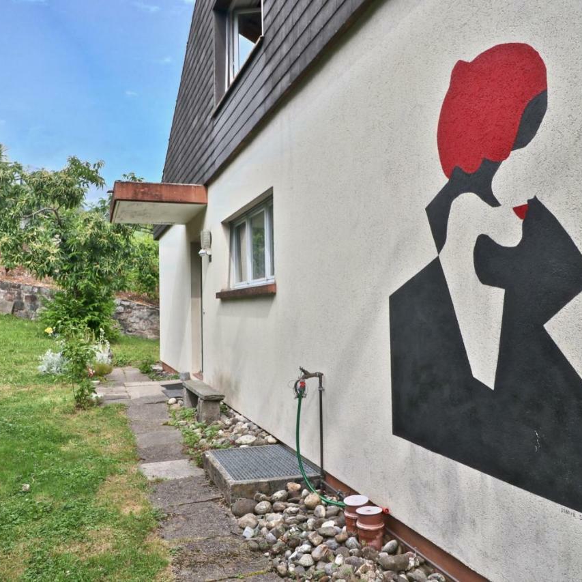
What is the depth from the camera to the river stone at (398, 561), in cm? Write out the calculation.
Opposite edges: (377, 557), (414, 558)
Physical size across the view ≈ 18.4 cm
Apparent size = √((414 − 377)² + (558 − 557)²) = 37 px
Focal length ≈ 520 px
Depth = focal length × physical size ÷ apparent size = 520 × 18.4 ÷ 37 = 258.6 cm
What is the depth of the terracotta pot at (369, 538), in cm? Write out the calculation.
Opposite edges: (357, 535), (384, 535)
Physical size across the view ≈ 14.5 cm
Apparent size = 384 − 357 = 27 px
Depth = focal length × physical size ÷ apparent size = 520 × 14.5 ÷ 27 = 279.3 cm
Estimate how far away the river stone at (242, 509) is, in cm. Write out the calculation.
Opposite edges: (230, 507), (255, 507)
Physical size across the view ≈ 16.2 cm
Apparent size = 255 − 230 = 25 px
Depth = focal length × physical size ÷ apparent size = 520 × 16.2 ÷ 25 = 337.0 cm
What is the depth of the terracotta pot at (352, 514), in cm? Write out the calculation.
Opposite edges: (363, 495), (347, 531)
Physical size across the view ≈ 23.0 cm
Apparent size = √((363 − 347)² + (531 − 495)²) = 39 px
Depth = focal length × physical size ÷ apparent size = 520 × 23.0 ÷ 39 = 306.7 cm
